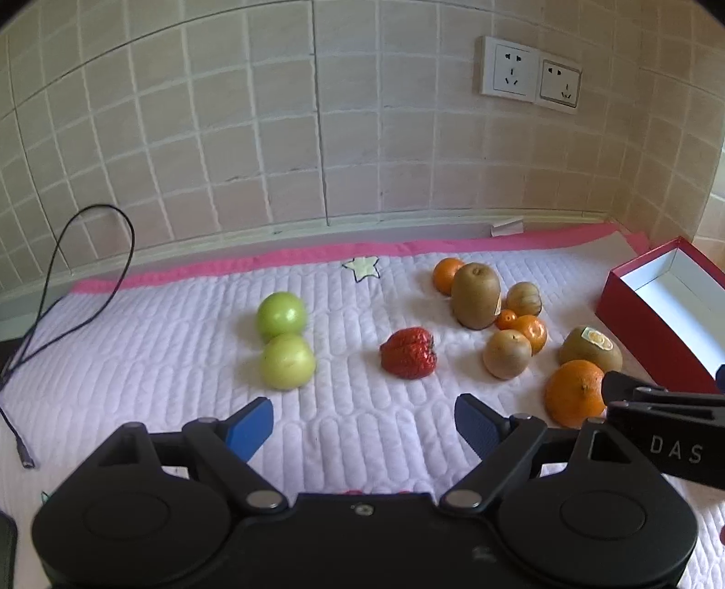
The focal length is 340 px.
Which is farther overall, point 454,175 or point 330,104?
point 454,175

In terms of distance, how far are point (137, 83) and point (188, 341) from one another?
0.33 metres

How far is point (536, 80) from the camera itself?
36.0 centimetres

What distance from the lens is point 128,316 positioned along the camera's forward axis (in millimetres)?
331

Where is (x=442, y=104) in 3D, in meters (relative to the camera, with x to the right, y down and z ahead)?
(0.102, -0.248, 0.385)

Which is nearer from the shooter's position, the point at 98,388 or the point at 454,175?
the point at 98,388

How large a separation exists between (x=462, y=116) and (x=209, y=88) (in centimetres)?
32.1

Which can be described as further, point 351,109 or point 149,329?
point 351,109

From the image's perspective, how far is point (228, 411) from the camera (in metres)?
0.27

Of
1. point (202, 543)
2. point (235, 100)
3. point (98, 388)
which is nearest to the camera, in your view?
point (202, 543)

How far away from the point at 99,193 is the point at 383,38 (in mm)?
431

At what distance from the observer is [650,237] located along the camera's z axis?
42.2 cm

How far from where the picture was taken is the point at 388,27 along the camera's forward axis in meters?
0.31

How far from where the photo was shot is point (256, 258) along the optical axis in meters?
0.43

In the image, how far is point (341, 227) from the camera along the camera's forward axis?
47.5 cm

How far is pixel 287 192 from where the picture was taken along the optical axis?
1.430 ft

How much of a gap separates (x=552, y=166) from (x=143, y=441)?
57.9cm

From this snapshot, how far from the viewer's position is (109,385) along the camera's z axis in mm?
254

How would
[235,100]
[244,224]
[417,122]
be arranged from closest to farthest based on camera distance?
[235,100] < [417,122] < [244,224]

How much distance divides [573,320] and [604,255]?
0.18 metres

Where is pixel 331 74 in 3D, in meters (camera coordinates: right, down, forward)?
(-0.037, -0.264, 0.346)

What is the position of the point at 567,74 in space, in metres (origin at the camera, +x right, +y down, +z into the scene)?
(0.294, -0.327, 0.352)

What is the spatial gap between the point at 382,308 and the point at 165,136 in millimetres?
351
